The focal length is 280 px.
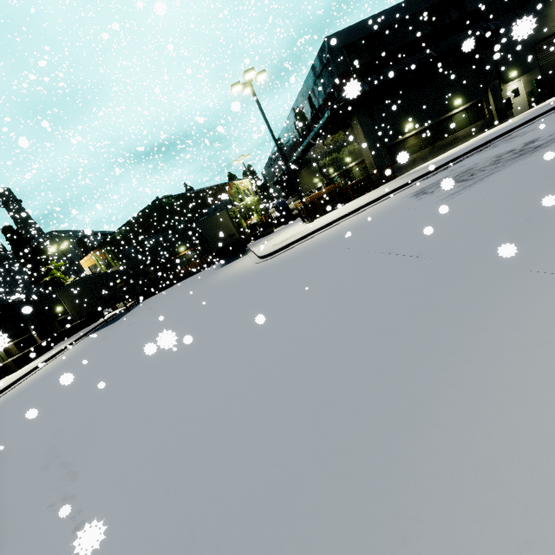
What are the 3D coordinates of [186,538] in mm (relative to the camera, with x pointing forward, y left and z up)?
(2303, 759, -2170)

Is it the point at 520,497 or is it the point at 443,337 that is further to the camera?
the point at 443,337

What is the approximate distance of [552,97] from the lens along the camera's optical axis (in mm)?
23234

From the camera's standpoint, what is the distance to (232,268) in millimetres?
18781

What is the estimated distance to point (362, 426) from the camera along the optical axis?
2.53m

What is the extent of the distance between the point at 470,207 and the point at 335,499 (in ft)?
24.2

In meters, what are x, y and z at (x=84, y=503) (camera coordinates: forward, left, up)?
(3.32, 2.31, -2.71)

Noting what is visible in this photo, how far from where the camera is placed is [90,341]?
60.2ft

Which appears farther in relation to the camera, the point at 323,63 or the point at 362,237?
the point at 323,63

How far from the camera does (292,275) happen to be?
29.7ft

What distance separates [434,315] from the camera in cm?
353

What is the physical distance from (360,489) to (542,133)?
1620 cm

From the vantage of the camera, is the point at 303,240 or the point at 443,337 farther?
the point at 303,240

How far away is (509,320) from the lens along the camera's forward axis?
2859 millimetres

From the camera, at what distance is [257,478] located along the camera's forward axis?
2523mm

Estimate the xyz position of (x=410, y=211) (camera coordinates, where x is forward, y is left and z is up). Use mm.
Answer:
(9711, -4658, 2322)

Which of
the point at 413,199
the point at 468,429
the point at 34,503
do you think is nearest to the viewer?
the point at 468,429

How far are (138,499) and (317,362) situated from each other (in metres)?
2.52

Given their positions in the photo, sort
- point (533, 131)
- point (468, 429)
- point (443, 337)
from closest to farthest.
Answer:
point (468, 429), point (443, 337), point (533, 131)

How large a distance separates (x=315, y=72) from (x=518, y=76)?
53.4 feet

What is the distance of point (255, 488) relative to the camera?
243 centimetres

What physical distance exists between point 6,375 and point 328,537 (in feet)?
88.8

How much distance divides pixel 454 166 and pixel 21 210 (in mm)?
69566
